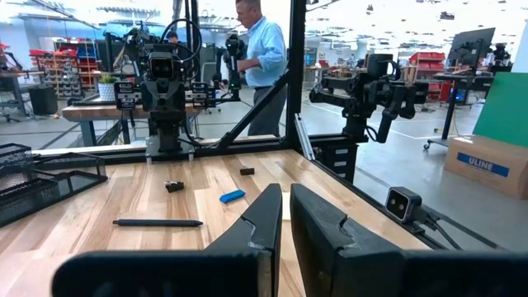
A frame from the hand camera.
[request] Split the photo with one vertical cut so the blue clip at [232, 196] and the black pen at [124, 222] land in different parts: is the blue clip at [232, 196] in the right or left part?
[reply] right
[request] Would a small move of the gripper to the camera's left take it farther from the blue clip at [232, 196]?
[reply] no
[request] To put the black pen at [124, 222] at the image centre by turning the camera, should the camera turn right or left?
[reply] left
